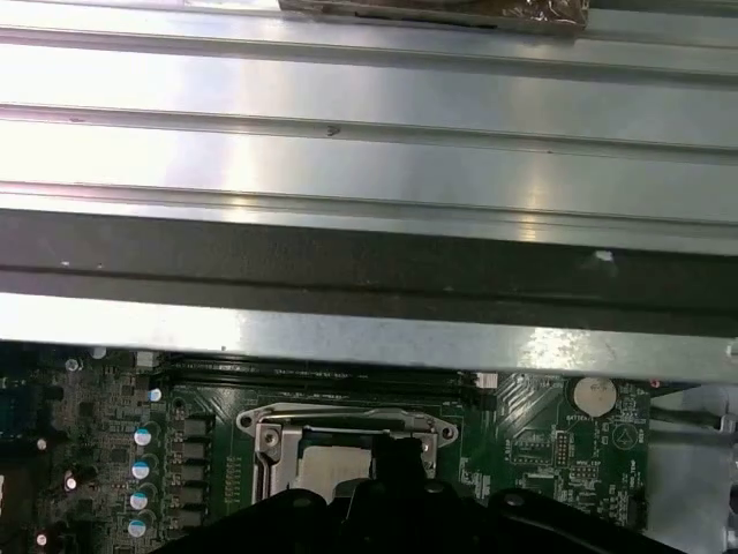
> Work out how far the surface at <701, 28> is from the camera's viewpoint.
Approx. 9.5 inches
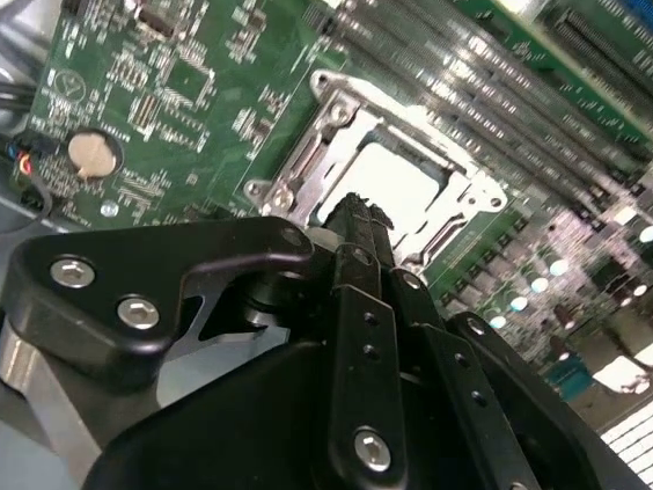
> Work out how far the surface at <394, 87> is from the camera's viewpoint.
Approx. 7.2 inches
